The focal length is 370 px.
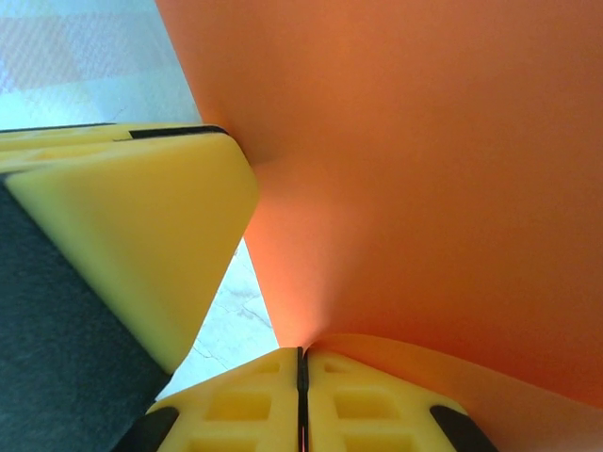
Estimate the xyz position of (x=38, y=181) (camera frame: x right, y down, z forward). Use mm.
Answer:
(-31, -6, 44)

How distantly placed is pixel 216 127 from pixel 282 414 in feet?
0.205

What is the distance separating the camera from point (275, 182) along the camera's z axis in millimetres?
85

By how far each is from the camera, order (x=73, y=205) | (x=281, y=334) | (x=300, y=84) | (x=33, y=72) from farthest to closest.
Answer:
(x=33, y=72), (x=281, y=334), (x=300, y=84), (x=73, y=205)

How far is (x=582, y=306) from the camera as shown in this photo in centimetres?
5.0

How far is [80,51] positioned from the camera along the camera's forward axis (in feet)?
0.432

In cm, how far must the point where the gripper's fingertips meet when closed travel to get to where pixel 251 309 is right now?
3.7

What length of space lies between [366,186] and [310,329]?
4.6cm

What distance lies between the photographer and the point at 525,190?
4.8 centimetres

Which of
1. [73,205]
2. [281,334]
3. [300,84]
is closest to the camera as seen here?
[73,205]

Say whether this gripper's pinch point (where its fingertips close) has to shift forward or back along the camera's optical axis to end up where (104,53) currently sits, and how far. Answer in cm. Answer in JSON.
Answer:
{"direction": "forward", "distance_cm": 2.7}

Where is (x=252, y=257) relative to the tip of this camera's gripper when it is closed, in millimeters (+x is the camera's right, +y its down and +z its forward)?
(-14, -26, 15)

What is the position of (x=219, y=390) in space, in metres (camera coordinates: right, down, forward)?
(-0.015, 0.030, 0.069)

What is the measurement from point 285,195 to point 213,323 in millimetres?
91

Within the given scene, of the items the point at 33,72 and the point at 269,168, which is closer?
the point at 269,168

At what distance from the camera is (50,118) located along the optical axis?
0.194 metres

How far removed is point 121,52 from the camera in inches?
4.40

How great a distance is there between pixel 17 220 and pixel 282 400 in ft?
0.159

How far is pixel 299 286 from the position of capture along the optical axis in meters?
0.094

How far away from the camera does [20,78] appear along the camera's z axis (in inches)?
7.91

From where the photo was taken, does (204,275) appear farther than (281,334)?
No

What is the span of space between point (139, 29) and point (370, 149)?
77 mm

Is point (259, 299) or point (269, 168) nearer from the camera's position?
point (269, 168)

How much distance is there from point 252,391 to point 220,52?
0.230 ft

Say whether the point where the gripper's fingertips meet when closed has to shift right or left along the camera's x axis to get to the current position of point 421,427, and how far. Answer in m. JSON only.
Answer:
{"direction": "right", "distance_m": 0.018}

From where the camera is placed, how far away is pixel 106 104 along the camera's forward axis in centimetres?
13.5

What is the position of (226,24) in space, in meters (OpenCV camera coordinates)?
(-0.014, -0.041, 0.075)
